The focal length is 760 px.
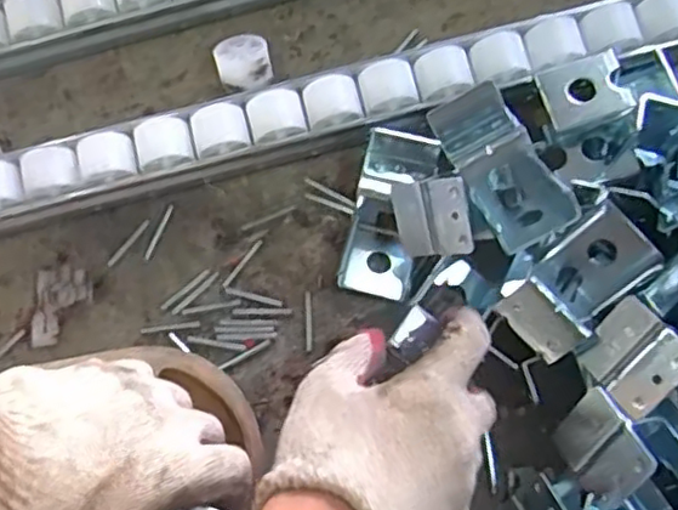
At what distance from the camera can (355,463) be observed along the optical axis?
337 millimetres

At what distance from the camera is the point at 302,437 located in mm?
356

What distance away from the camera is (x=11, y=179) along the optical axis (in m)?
0.464

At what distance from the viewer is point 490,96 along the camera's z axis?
1.457 feet

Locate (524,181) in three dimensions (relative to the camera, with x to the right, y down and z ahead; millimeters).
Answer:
(109, -43, 442)

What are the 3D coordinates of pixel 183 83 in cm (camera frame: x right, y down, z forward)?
(-10.6, -11.7, 51.6)

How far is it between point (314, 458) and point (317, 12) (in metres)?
0.314

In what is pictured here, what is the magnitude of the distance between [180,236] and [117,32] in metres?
0.145

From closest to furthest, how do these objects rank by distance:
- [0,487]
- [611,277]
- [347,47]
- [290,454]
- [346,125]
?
[0,487]
[290,454]
[611,277]
[346,125]
[347,47]

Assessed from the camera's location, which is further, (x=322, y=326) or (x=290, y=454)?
(x=322, y=326)

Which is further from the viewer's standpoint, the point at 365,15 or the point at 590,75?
the point at 365,15

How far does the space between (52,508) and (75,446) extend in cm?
2.6

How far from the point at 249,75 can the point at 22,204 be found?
0.529 feet

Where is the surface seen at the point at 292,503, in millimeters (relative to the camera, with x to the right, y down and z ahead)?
(-20, 109, 331)

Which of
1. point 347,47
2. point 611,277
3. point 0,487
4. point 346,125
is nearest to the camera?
point 0,487

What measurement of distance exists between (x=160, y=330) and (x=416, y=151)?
0.196 meters

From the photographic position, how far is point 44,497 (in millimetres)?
309

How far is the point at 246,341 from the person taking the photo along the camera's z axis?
0.477 metres

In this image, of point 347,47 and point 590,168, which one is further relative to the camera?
point 347,47

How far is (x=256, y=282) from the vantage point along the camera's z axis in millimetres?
487

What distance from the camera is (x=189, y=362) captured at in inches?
17.51

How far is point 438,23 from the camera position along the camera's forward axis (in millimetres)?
511

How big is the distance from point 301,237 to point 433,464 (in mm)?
190
